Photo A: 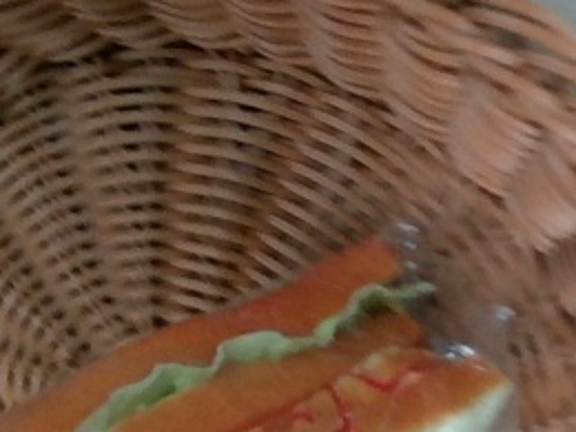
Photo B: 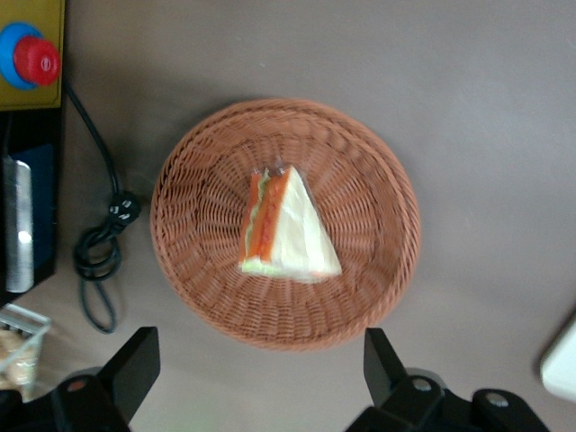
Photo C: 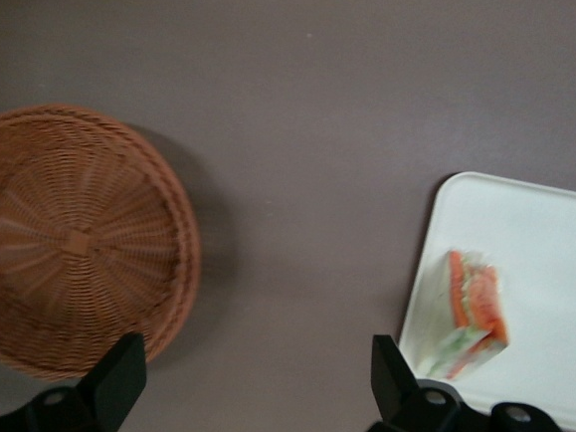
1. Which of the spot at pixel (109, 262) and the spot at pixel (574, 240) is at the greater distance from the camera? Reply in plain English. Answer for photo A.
Checking the spot at pixel (109, 262) against the spot at pixel (574, 240), the farther from the camera turns out to be the spot at pixel (109, 262).
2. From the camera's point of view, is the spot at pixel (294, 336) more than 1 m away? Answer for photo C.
No
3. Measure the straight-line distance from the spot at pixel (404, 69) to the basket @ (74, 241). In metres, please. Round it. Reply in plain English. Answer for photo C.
The straight-line distance between the spot at pixel (404, 69) and the basket @ (74, 241) is 0.41 m.
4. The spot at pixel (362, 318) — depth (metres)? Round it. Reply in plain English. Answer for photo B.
The camera is separated from the spot at pixel (362, 318) by 0.41 m.
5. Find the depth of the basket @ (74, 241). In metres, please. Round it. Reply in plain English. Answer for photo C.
The z-distance from the camera to the basket @ (74, 241) is 0.44 m.
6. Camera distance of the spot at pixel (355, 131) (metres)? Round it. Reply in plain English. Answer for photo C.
The spot at pixel (355, 131) has a depth from the camera of 0.42 m.
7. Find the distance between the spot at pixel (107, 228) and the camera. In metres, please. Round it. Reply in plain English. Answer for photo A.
The estimated depth of the spot at pixel (107, 228) from the camera is 0.24 m.
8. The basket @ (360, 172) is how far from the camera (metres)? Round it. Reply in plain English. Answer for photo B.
The distance from the camera to the basket @ (360, 172) comes out to 0.39 m.
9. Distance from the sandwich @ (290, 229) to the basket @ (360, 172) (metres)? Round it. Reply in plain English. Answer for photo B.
The distance separating the basket @ (360, 172) and the sandwich @ (290, 229) is roughly 0.12 m.
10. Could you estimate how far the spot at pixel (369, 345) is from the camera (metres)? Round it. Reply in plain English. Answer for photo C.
The spot at pixel (369, 345) appears at a camera distance of 0.45 m.
